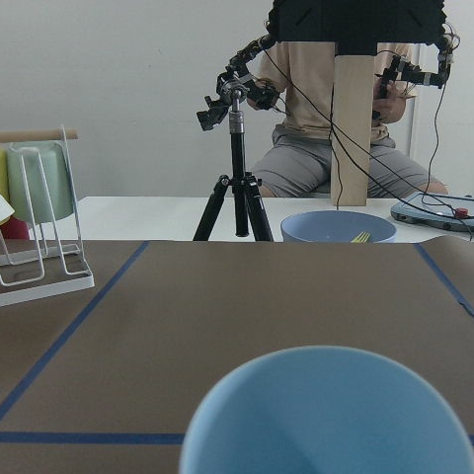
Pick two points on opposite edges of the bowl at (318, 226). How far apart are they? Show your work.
Physical span ≈ 19.6 cm
Opposite edges: (280, 226), (394, 226)
Span in pixels = 394 − 280 = 114 px
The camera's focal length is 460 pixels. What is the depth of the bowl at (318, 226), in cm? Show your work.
Distance from the camera = focal length × physical span ÷ span in pixels = 460 × 19.6 ÷ 114 = 79.1 cm
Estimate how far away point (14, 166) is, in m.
0.503
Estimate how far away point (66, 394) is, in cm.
35.1
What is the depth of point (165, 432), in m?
0.315
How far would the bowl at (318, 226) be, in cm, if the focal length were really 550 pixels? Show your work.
Distance from the camera = focal length × physical span ÷ span in pixels = 550 × 19.6 ÷ 114 = 94.6 cm
